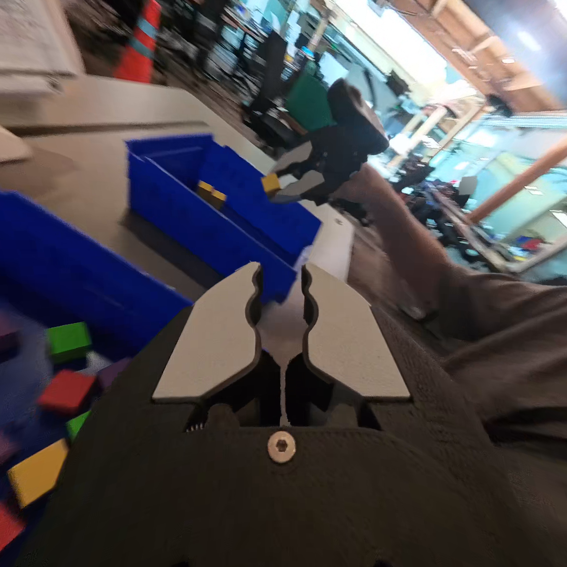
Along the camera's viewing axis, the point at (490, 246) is 279.7 centimetres out.
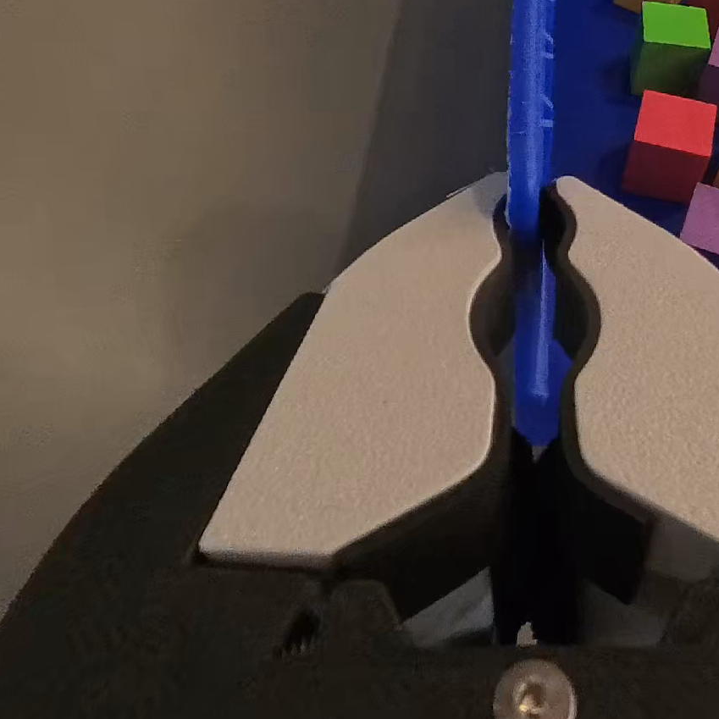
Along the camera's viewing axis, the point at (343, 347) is 9.1 centimetres out.
